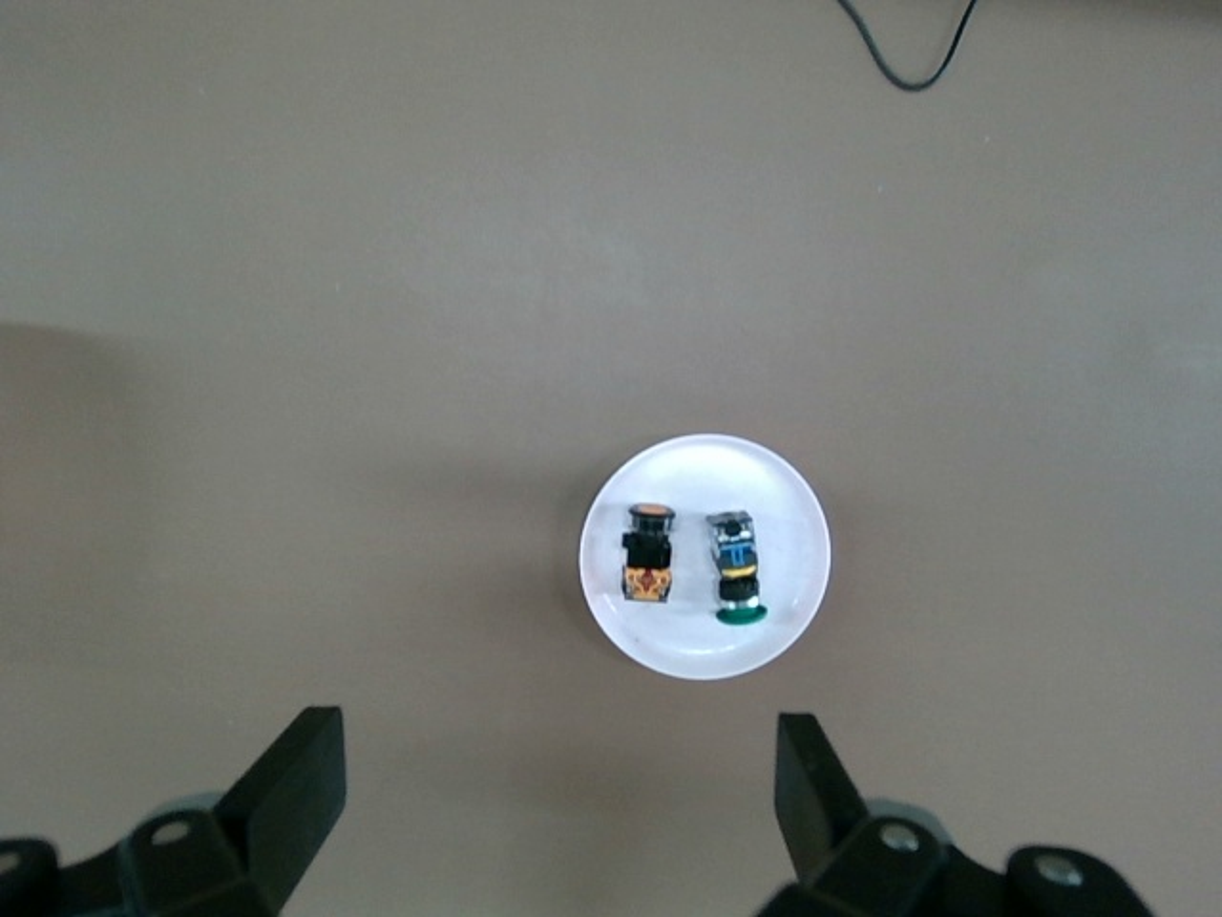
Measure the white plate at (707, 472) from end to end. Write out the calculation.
Actual span ~ 18.6 cm
Endpoints: (616, 645), (793, 468)
Apparent span = sqrt((793 - 616)**2 + (645 - 468)**2) = 250 px
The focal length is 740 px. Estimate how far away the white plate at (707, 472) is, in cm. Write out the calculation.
Distance = focal length * actual span / apparent span = 740 * 18.6 / 250 = 55.1 cm
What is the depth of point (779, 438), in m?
0.55
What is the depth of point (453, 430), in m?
0.55
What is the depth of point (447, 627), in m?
0.57
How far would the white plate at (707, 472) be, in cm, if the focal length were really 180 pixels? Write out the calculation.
Distance = focal length * actual span / apparent span = 180 * 18.6 / 250 = 13.4 cm
